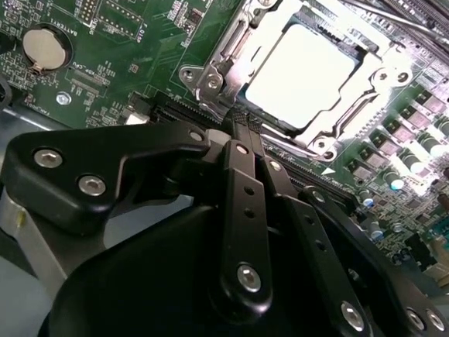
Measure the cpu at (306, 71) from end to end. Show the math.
Real size ≈ 4.3 cm
Opposite edges: (276, 117), (327, 40)
Size in pixels = √((327 - 276)² + (117 - 40)²) = 92 px
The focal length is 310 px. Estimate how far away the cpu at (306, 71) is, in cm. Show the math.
Distance = focal length × real size / size in pixels = 310 × 4.3 / 92 = 14.5 cm
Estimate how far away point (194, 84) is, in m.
0.159
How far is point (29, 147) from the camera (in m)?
0.073
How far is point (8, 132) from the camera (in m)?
0.156
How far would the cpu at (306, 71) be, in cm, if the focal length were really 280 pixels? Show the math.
Distance = focal length × real size / size in pixels = 280 × 4.3 / 92 = 13.1 cm
